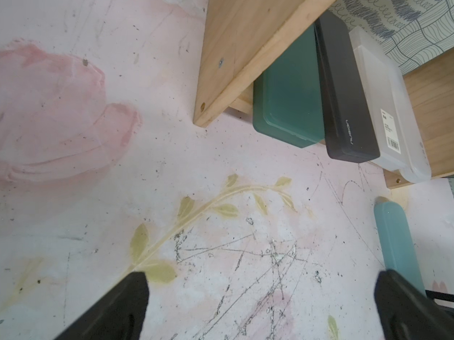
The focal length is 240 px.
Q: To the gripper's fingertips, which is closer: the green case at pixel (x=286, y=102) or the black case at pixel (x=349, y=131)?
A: The green case
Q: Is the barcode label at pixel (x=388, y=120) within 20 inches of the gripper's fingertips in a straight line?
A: Yes
